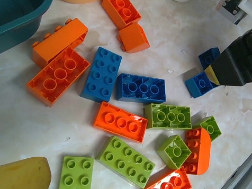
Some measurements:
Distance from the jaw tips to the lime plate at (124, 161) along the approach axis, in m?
roughly 0.109 m
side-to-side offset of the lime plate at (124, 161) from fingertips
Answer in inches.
1.3 in to the left
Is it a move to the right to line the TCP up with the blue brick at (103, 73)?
no
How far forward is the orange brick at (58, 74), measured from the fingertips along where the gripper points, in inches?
roughly 5.7 in
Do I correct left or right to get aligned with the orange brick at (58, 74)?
left
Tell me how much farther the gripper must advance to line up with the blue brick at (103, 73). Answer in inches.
roughly 6.6 in
